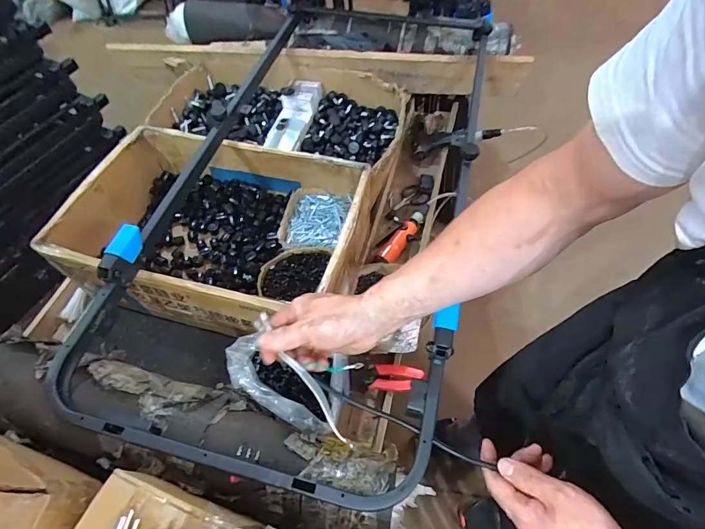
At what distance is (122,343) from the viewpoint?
0.767 meters

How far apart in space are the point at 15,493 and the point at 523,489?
48.8 centimetres

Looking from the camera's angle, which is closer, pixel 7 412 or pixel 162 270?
pixel 7 412

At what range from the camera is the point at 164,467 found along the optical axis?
0.474 m

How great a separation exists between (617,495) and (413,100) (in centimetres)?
100.2

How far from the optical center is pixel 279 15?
1111 mm

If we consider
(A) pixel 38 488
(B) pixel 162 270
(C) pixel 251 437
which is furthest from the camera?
(B) pixel 162 270

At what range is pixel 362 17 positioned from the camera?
1030 millimetres

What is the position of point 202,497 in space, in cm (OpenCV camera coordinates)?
(-17.1, 26.6, 45.4)

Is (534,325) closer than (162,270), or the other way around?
(162,270)

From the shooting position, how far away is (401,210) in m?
0.988

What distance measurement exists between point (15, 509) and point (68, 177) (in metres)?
1.454

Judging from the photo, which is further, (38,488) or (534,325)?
(534,325)

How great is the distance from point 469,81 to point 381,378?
82.7cm

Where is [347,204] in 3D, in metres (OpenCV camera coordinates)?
(-0.010, -0.126, 0.831)

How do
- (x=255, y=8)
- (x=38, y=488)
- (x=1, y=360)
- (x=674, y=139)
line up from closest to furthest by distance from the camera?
(x=674, y=139)
(x=38, y=488)
(x=1, y=360)
(x=255, y=8)

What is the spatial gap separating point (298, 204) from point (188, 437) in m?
0.512

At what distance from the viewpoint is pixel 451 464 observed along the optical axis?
1227 millimetres

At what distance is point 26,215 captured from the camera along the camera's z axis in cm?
141.9

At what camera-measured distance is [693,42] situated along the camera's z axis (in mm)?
235

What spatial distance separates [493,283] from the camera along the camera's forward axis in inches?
17.15

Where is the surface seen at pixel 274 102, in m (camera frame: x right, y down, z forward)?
(-0.213, -0.447, 1.090)

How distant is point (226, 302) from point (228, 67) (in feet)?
2.609
